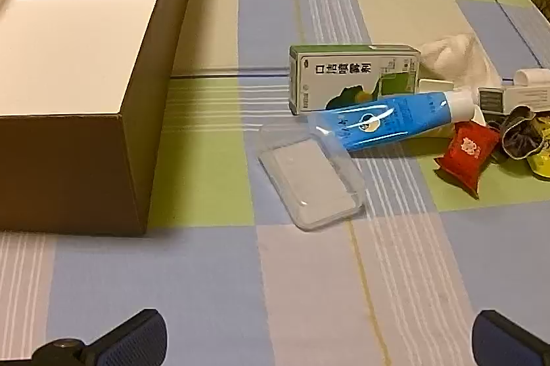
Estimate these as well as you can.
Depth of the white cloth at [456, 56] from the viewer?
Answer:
18.0 inches from the camera.
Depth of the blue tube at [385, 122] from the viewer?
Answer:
15.8 inches from the camera.
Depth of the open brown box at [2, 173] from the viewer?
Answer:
9.9 inches from the camera.
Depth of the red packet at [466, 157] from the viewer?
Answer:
15.7 inches from the camera.
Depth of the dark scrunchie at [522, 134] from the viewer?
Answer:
16.1 inches from the camera.
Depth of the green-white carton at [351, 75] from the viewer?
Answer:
16.1 inches from the camera.
